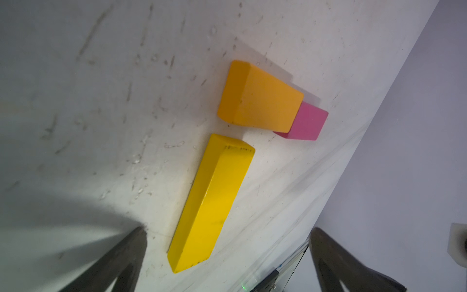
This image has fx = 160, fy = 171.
In which lateral direction, left or right, does the orange block at column 263, row 101 sit relative to the gripper? Answer: Right.
Does the magenta block at column 307, row 121 lie on the left-hand or right-hand side of the gripper? Answer: Right.
How far is the orange block at column 263, row 101 beyond where the jaws currently end, along the gripper axis? Answer: 3.0 cm.
Horizontal and vertical move so the jaws point at the long yellow block at column 212, row 202? Answer: Left: 1.1 cm, then up: 1.0 cm.
how far is the magenta block at column 307, row 121 in front of gripper along the direction its pointing Answer: 6.8 cm.
How far must the end effector move forward until its tips are level with the long yellow block at column 212, row 202? Answer: 1.5 cm.
